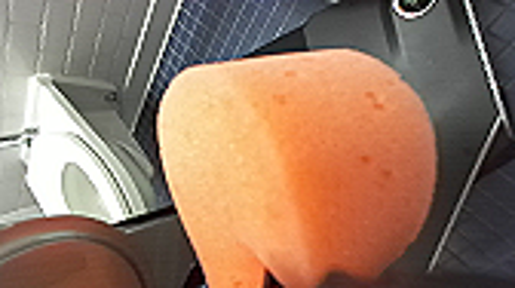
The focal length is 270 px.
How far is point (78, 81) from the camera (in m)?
0.95
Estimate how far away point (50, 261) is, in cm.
14.0
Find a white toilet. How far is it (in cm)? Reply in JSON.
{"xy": [90, 170], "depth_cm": 74.8}
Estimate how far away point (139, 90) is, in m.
1.17
